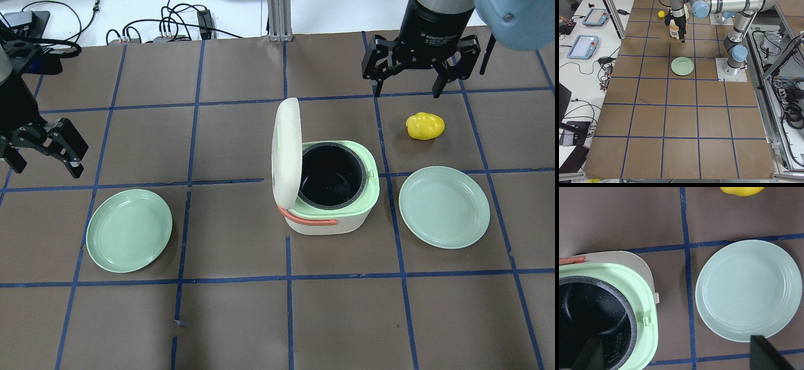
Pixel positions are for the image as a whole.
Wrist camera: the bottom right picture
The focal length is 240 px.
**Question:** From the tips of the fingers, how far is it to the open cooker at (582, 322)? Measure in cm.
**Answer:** 26.8 centimeters

